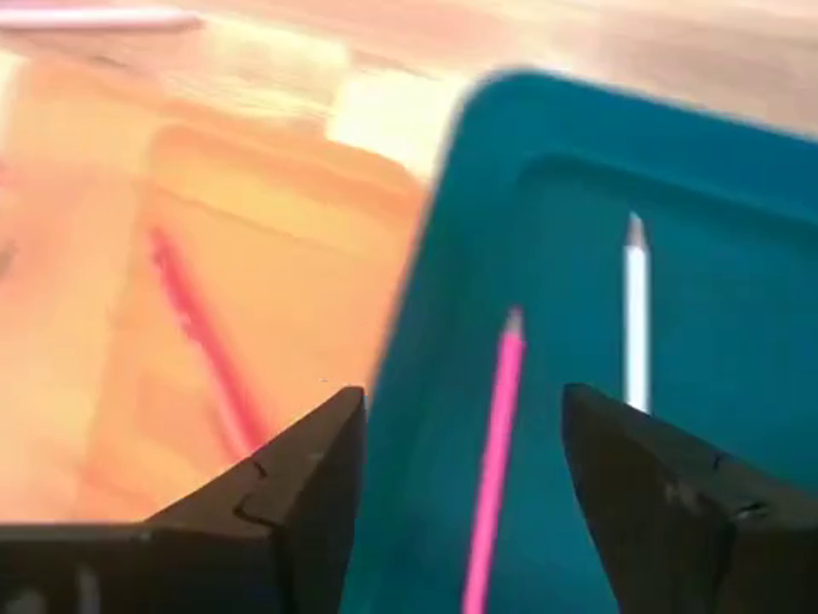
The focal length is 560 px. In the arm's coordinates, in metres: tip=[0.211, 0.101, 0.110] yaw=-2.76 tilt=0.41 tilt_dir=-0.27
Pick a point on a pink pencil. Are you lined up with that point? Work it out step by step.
Pink pencil: pixel (508, 365)
Spot straight below the gripper: (537, 322)
Gap right in the picture ≈ -0.011 m
Gap up in the picture ≈ -0.018 m
Picture right, in the arm's axes = (cos(yaw), sin(yaw)) = (cos(-2.76), sin(-2.76)) = (-0.928, -0.372)
Picture up, in the arm's axes = (-sin(yaw), cos(yaw)) = (0.372, -0.928)
Move = gap right × picture right + gap up × picture up = -0.011 × (-0.928, -0.372) + (-0.018) × (0.372, -0.928) = (0.004, 0.021) m
Goal = tip + move = (0.211, 0.101) + (0.004, 0.021) = (0.215, 0.122) m
Distance to move = √(0.004² + 0.021²) = 0.021 m
Lined up (within 0.02 m)? 0.021 ≥ 0.02, so no
